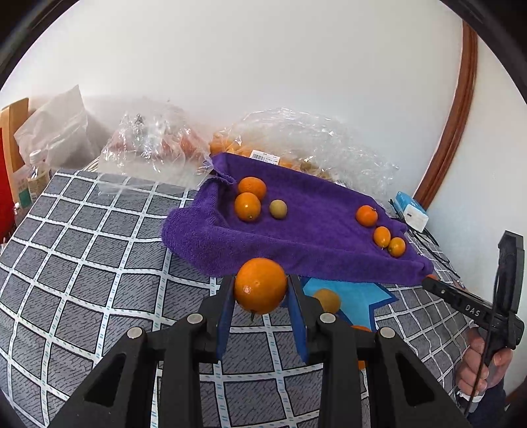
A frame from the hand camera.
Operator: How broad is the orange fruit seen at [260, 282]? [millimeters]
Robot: 28 millimetres
